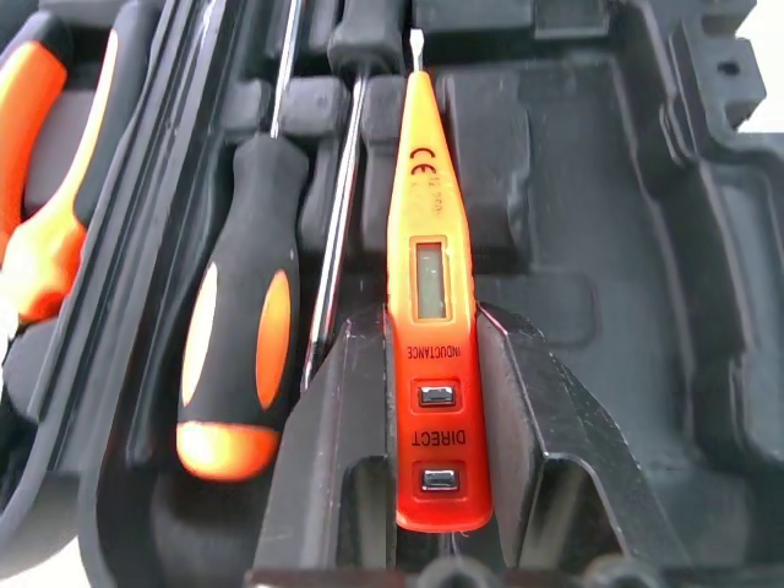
How far should the jaws open to grab the slim orange tester screwdriver at (430, 294)?
Answer:
16 mm
What's the camera depth reading for the slim orange tester screwdriver at (430, 294)?
Answer:
90 mm
how far between the screwdrivers at (239, 354) and the slim orange tester screwdriver at (430, 294)
Answer:
46 mm
